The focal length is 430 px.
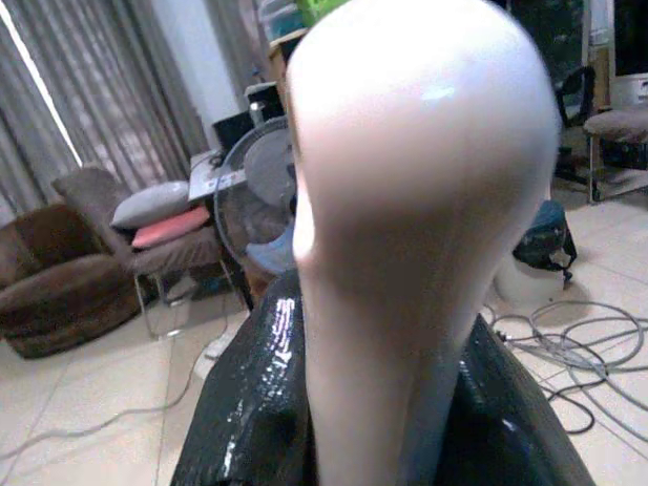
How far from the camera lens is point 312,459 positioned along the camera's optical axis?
0.208 ft

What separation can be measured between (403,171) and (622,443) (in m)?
1.079

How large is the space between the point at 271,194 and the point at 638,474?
91.9 centimetres

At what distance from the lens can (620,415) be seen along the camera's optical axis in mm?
900

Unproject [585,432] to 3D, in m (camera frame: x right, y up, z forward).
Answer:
(0.548, -0.399, 0.887)

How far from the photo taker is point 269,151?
0.998 m

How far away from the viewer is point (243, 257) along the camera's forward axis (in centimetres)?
102.8

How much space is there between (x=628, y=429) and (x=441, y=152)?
1100 millimetres

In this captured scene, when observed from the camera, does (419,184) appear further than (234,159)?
No

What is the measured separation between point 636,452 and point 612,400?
12.6 centimetres

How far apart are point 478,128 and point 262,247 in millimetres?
994

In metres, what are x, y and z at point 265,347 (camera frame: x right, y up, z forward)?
(-0.008, -0.015, 0.061)

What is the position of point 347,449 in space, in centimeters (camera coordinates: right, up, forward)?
(0.3, -2.8, 5.8)

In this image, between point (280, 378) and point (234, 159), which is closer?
point (280, 378)

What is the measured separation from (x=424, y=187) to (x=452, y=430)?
0.037 m

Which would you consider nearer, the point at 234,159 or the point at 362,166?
the point at 362,166

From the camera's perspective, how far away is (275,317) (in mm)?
64

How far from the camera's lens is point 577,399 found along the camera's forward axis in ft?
3.153

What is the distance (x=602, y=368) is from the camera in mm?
1013

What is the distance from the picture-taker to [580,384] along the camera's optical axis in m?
0.992

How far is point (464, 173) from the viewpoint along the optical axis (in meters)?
0.046
